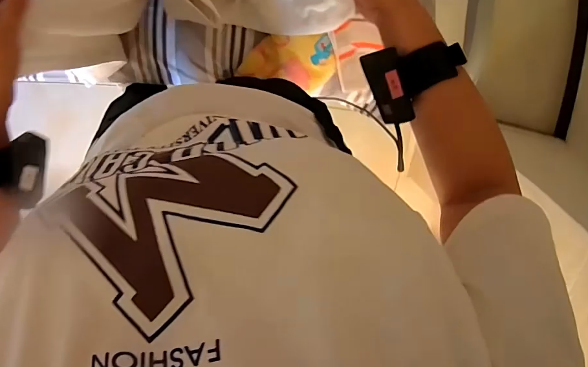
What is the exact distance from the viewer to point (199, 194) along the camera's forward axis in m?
0.221

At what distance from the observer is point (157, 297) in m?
0.187

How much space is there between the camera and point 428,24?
0.341 m

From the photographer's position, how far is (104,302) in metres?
0.181

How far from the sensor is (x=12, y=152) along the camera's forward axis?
0.274 m

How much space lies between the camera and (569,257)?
0.556m

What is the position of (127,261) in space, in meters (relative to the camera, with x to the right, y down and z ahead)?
(-0.088, 0.043, 0.196)

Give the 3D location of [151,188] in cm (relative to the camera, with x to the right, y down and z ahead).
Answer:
(-8.3, 0.3, 22.4)

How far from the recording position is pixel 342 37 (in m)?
0.804

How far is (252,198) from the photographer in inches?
8.69

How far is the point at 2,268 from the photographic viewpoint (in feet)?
0.647

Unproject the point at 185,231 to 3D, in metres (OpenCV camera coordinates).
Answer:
(-0.058, 0.026, 0.207)
